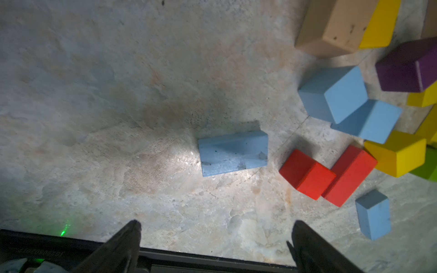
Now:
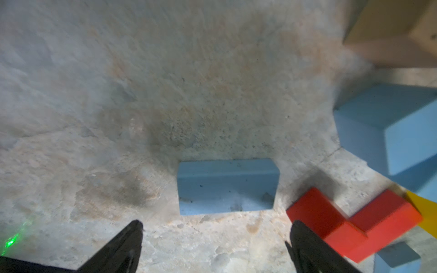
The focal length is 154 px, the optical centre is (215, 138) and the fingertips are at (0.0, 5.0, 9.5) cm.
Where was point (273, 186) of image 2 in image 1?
[265, 146]
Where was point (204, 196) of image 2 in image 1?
[218, 159]
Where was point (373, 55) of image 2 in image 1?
[313, 51]
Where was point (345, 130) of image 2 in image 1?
[305, 100]
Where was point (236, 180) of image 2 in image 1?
[239, 144]
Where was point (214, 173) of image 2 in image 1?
[224, 141]
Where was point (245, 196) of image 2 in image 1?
[247, 156]
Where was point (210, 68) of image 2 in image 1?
[214, 72]
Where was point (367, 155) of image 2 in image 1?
[321, 114]
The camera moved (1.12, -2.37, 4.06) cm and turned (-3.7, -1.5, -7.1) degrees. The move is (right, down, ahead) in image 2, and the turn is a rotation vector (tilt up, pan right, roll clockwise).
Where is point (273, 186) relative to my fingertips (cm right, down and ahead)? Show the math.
Match in image 1: (265, 146)
Lens distortion: small
Without the rotation = (265, 146) rotated by (3.7, 1.5, 7.1) degrees = (269, 143)
Disparity in y = 143 - 186 = -43 px
Pixels from centre = 143 - 138 = 5 px
Depth = (focal length · move down - pixels from centre · move ahead) / disparity = (154 · (-2.37) - 5 · 4.06) / (-43) = (-364.98 - 20.3) / (-43) = -385.28 / (-43) = 9.0 cm
Right of the camera ≈ 3.3 cm
Down from the camera ≈ 2.6 cm
From the fingertips = (right, down, depth) - fingertips = (3.3, 2.6, 9.0) - (0.0, 5.0, 9.5) = (3.3, -2.4, -0.5) cm
If I closed now, would that point be between the fingertips? no
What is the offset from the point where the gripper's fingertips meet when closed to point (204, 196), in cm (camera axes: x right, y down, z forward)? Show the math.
Match in image 1: (218, 159)
Lens distortion: small
Without the rotation = (218, 159) rotated by (3.7, 1.5, 7.1) degrees = (220, 149)
Disparity in y = 149 - 196 = -47 px
Pixels from centre = 149 - 138 = 11 px
Depth = (focal length · move down - pixels from centre · move ahead) / disparity = (154 · (-2.37) - 11 · 4.06) / (-47) = (-364.98 - 44.66) / (-47) = -409.64 / (-47) = 8.7 cm
Right of the camera ≈ -0.7 cm
Down from the camera ≈ 3.1 cm
From the fingertips = (right, down, depth) - fingertips = (-0.7, 3.1, 8.7) - (0.0, 5.0, 9.5) = (-0.7, -1.9, -0.8) cm
If I closed now, would that point be between the fingertips? no
